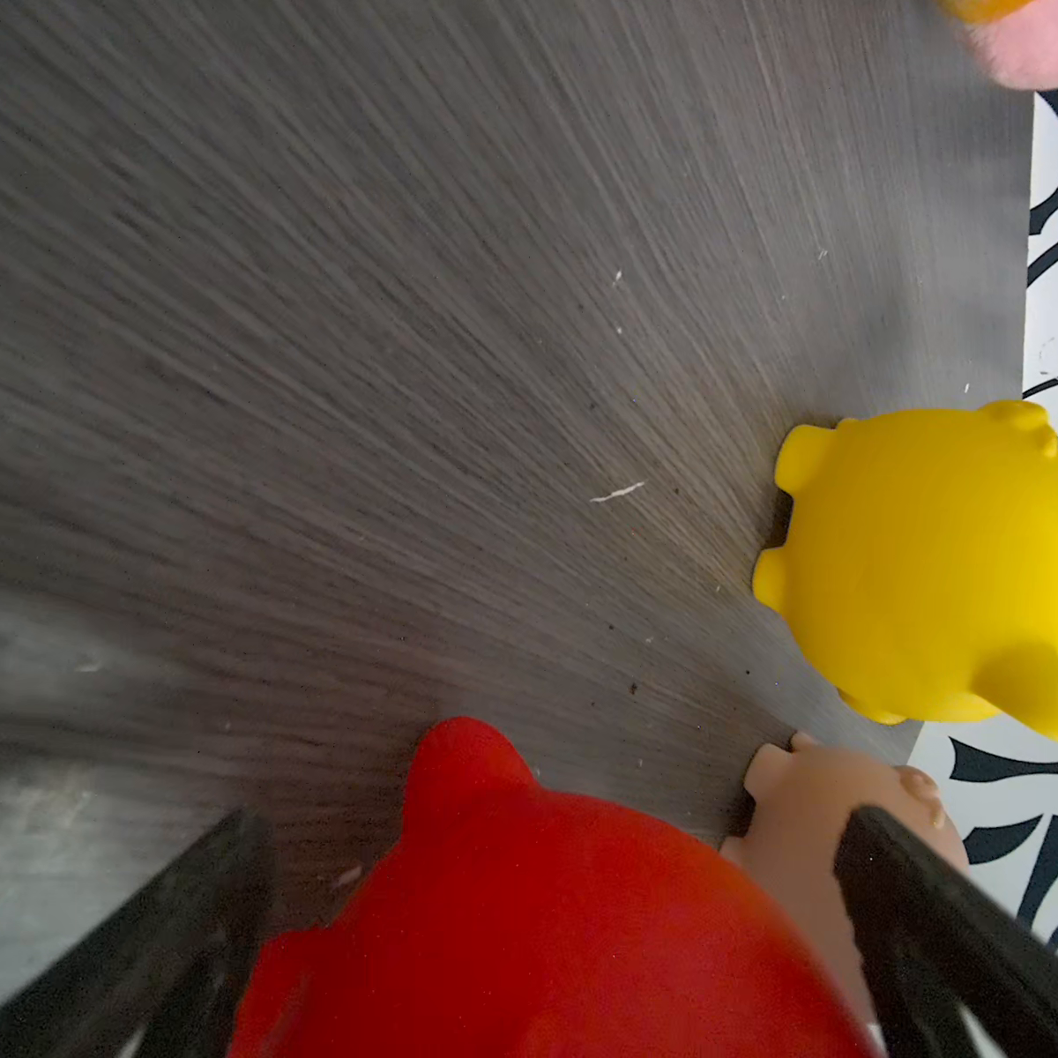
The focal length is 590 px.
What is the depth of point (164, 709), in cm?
10.3
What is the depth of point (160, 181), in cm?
8.3
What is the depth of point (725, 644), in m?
0.253
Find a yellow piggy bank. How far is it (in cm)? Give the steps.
Location: (930, 575)
Edges: (913, 718), (949, 410)
Size in pixels = √((949 - 913)² + (718 - 410)²) = 310 px
True size ≈ 10.5 cm
Depth = focal length · true size / size in pixels = 590 · 10.5 / 310 = 20.0 cm
